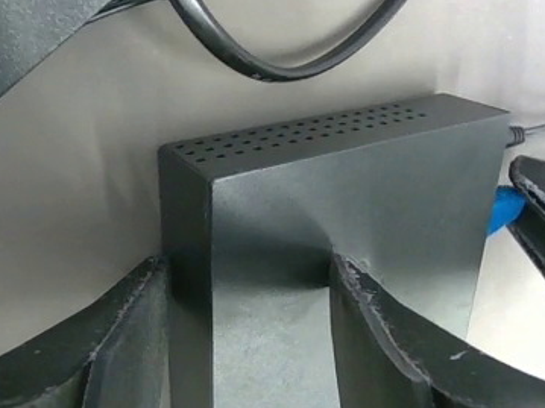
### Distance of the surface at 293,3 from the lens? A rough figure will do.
about 14 cm

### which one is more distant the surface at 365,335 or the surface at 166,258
the surface at 166,258

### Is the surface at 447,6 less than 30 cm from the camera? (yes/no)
yes

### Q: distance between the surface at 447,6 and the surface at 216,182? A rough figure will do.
about 10 cm

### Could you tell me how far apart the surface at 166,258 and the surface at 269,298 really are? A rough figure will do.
about 3 cm

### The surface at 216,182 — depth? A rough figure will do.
about 12 cm

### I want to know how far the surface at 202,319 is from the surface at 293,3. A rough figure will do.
about 8 cm

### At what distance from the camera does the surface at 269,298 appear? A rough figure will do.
about 14 cm

